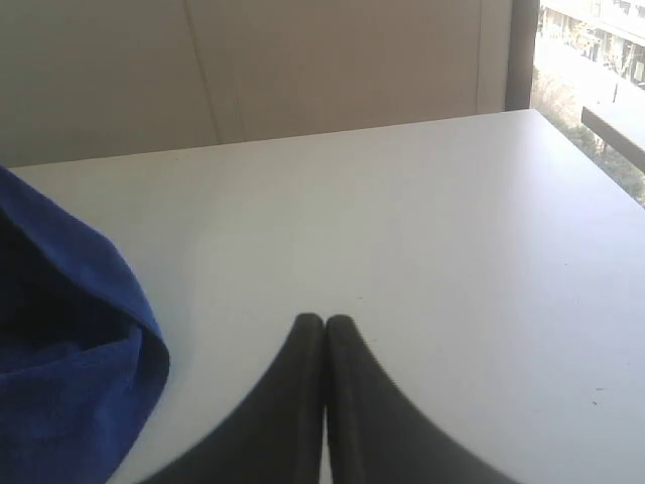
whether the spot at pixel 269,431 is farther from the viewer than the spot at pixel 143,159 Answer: no
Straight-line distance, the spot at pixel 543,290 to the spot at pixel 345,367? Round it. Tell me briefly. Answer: Somewhere around 34cm.
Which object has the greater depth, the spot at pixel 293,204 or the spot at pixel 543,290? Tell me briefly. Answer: Looks like the spot at pixel 293,204.
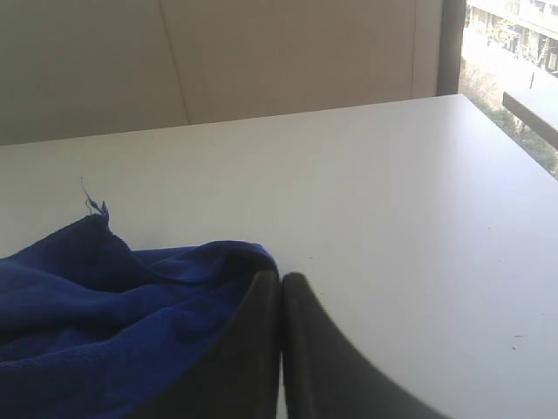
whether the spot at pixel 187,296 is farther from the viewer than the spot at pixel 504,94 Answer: no
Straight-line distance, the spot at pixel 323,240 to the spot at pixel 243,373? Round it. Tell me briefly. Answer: Somewhere around 36cm.
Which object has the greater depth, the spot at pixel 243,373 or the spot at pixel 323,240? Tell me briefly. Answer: Looks like the spot at pixel 323,240.
